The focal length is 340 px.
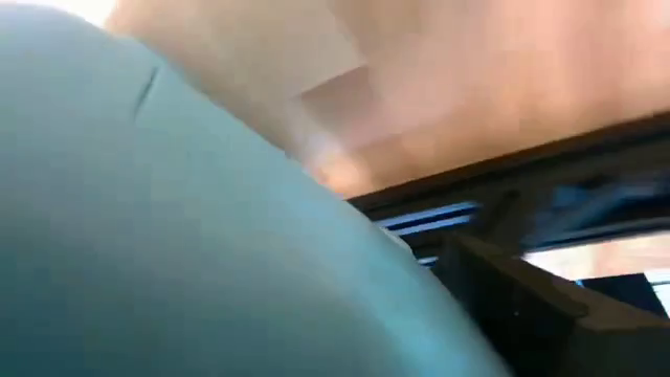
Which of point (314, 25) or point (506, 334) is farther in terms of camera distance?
point (314, 25)

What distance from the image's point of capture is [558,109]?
13.7cm

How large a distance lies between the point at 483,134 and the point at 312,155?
7.9 cm

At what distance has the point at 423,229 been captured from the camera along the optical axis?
182 mm

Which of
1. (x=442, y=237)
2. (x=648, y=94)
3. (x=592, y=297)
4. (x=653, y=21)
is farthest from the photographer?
(x=442, y=237)

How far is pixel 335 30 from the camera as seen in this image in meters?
0.116

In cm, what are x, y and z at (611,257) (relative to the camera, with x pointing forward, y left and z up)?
(23.3, -19.2, -4.8)

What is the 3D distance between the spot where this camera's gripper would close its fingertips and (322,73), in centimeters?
6.7

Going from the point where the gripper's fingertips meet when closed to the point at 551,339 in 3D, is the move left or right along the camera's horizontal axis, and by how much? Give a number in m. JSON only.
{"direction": "right", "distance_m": 0.029}

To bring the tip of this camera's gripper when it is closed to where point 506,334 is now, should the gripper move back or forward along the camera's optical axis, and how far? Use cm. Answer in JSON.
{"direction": "back", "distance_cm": 3.4}

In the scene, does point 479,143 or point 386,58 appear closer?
point 386,58

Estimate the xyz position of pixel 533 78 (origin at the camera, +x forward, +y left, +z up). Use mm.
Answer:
(126, -74, 41)

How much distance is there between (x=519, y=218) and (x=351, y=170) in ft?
0.279

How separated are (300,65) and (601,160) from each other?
0.132 meters

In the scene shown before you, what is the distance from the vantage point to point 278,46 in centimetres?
12.2

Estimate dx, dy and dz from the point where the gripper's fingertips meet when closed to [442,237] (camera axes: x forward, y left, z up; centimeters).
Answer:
(7.9, -4.9, -0.9)

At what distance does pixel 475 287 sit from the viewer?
0.282 feet

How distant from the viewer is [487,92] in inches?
5.21

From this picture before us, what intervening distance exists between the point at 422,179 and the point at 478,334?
0.347ft

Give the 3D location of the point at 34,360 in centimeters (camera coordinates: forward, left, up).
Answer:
(3.5, 3.1, -1.8)

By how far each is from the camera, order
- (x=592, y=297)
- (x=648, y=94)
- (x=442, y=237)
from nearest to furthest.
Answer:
(x=592, y=297)
(x=648, y=94)
(x=442, y=237)

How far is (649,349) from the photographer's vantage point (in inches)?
1.78

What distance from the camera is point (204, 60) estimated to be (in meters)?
0.128

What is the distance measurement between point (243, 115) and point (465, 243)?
105 millimetres

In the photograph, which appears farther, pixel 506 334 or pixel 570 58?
pixel 570 58

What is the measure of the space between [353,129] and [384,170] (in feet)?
0.106

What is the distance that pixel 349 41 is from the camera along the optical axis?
119 millimetres
